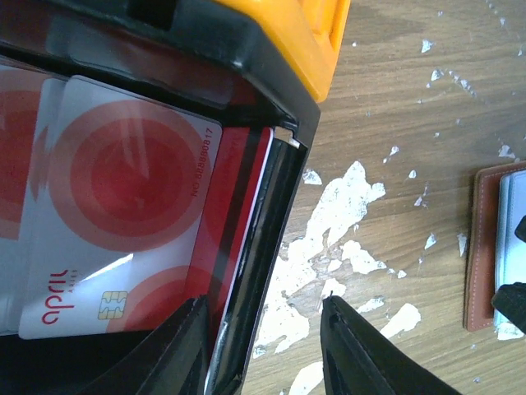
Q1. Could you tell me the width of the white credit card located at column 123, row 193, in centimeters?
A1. About 5.1 cm.

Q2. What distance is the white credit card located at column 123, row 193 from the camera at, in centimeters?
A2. About 10.4 cm.

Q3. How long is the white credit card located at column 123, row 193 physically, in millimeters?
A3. About 81 mm.

